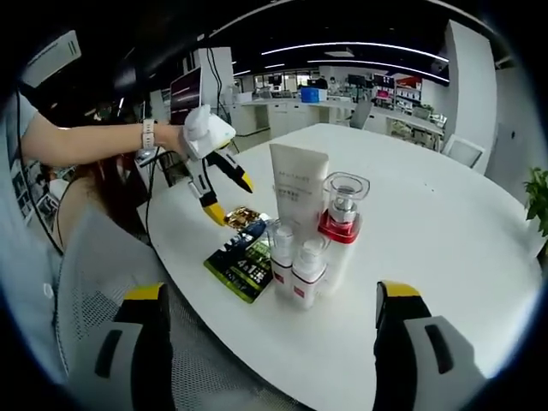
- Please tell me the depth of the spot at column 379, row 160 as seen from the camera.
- 558 mm
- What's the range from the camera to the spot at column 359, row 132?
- 890 mm
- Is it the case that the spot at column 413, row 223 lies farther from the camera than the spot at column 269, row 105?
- no
